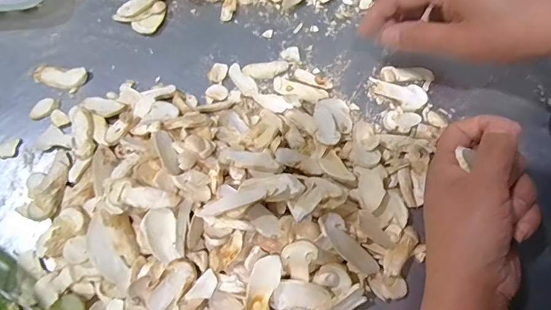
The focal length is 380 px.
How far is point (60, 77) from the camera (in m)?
0.358
